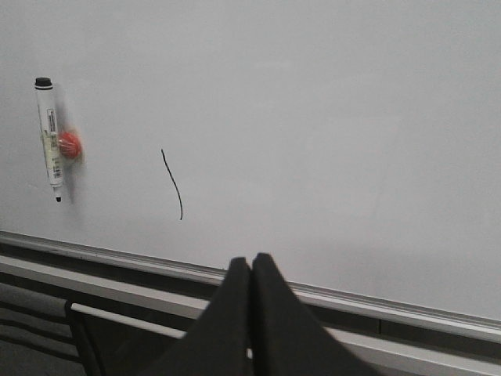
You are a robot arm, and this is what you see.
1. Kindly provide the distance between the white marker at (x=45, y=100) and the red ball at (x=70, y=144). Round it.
5cm
